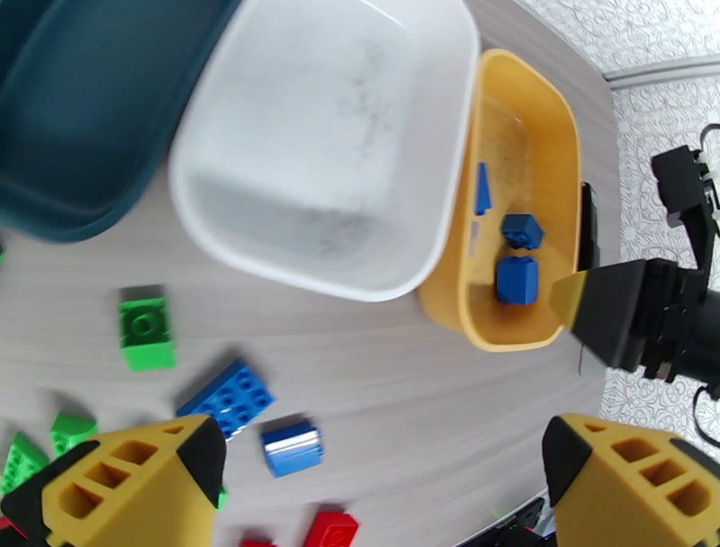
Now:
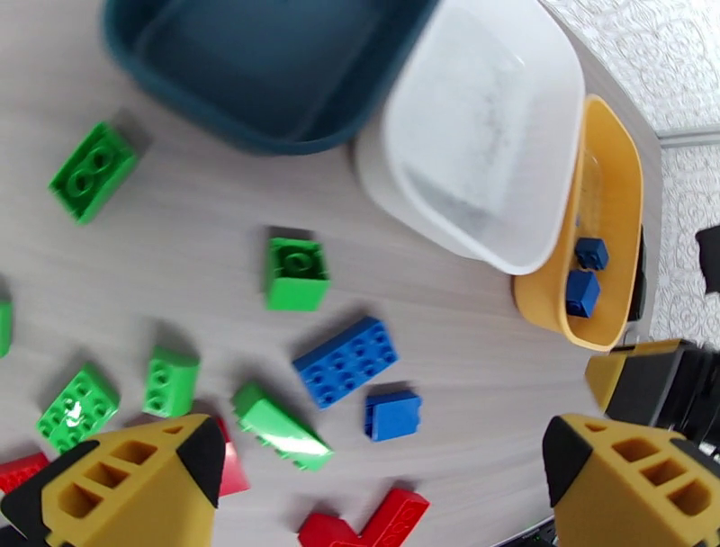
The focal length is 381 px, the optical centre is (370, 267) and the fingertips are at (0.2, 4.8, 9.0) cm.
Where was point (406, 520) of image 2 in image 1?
[337, 542]
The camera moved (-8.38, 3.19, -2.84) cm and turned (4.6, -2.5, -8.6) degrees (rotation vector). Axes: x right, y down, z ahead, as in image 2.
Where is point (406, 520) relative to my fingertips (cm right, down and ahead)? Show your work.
In image 1: (337, 542)
Lens distortion: too large to triangulate
Estimated depth: about 26.9 cm
Right of the camera: about 3.1 cm
Down from the camera: about 21.8 cm
From the fingertips = (right, down, depth) - fingertips = (3.1, 21.8, 26.9) - (0.2, 4.8, 9.0) = (2.9, 17.0, 17.9) cm
Between the fingers? no
